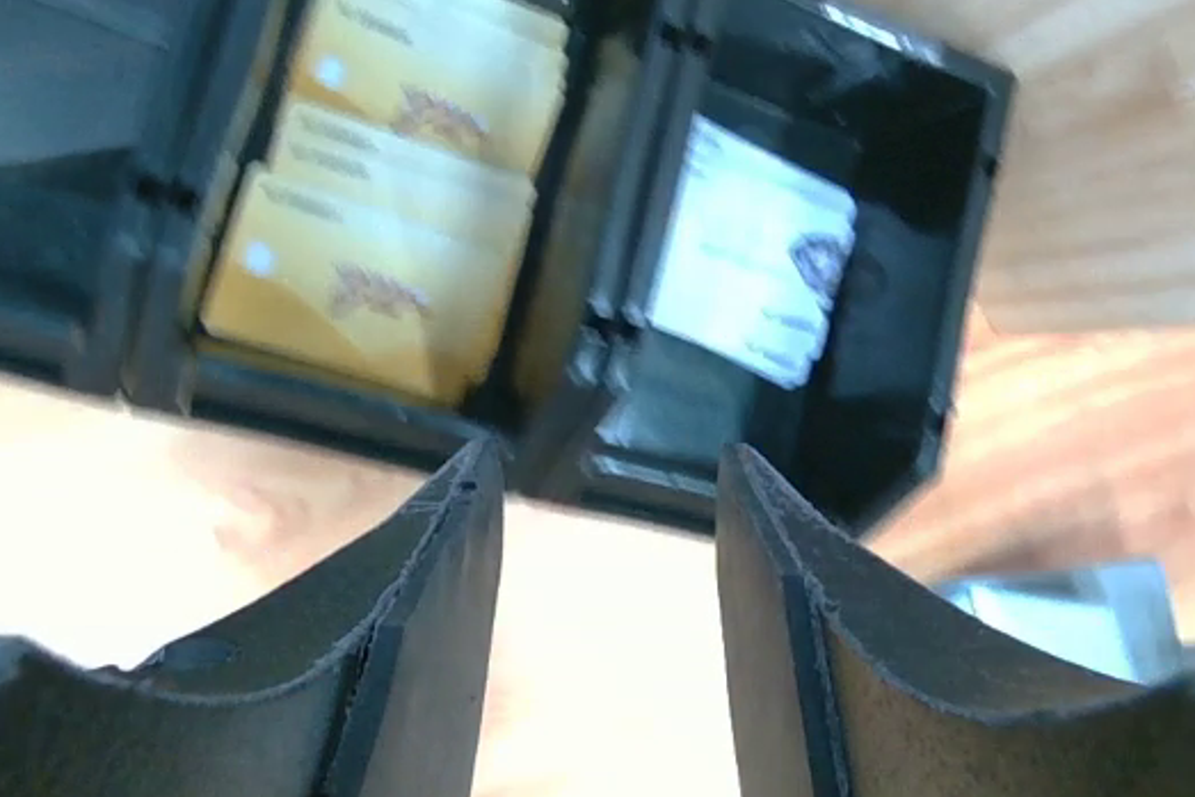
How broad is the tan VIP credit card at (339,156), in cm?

Around 2.5cm.

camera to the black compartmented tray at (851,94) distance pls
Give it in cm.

Around 36.1cm.

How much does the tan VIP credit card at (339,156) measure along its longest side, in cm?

Around 8.7cm.

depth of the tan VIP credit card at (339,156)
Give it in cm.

Around 32.4cm.

